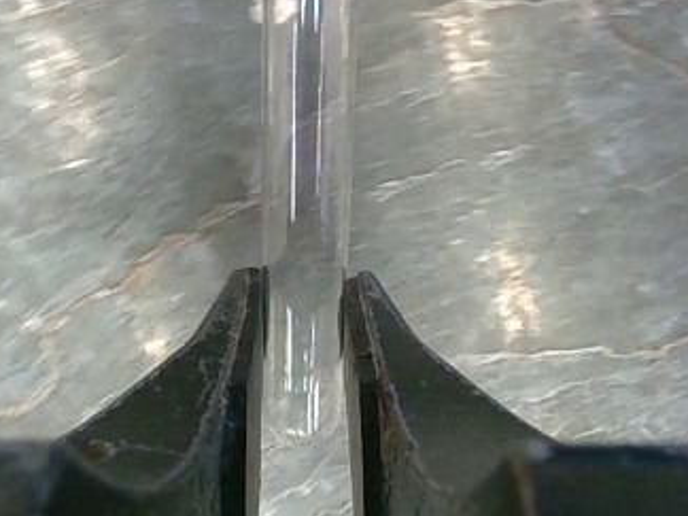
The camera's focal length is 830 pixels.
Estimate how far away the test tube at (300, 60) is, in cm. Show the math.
Physical span ≈ 1.6 cm
Endpoints: (264, 60), (354, 62)
Span in the image = √((354 - 264)² + (62 - 60)²) = 90 px
Depth = focal length · physical span / span in the image = 830 · 1.6 / 90 = 14.8 cm
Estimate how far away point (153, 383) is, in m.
0.097
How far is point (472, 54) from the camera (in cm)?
15.2
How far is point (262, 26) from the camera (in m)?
0.150
